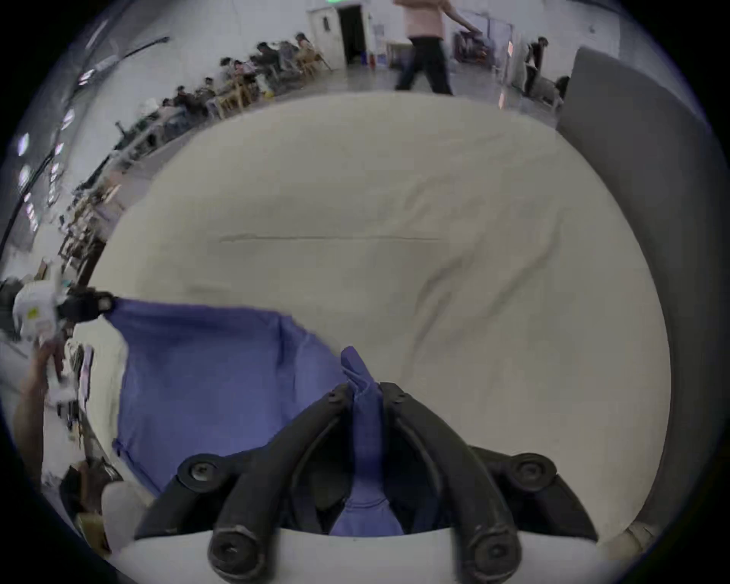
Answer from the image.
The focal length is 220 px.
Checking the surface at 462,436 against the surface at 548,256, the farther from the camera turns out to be the surface at 548,256.
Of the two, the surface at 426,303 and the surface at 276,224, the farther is the surface at 276,224.
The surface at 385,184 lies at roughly 0.34 meters from the camera.
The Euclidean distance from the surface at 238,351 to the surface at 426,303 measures 0.23 meters.
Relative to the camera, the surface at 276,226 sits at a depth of 0.32 meters.
